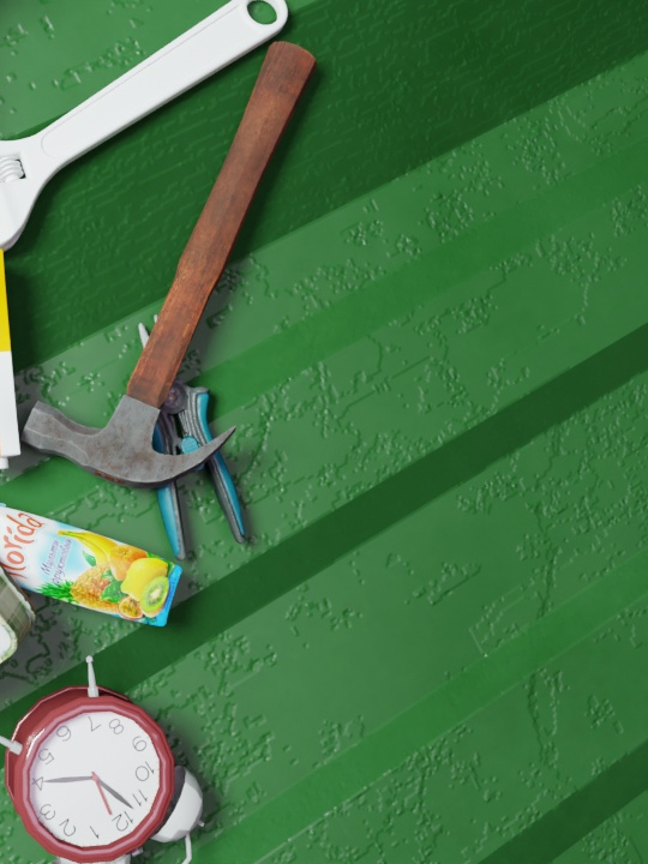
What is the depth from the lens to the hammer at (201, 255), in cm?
66.6
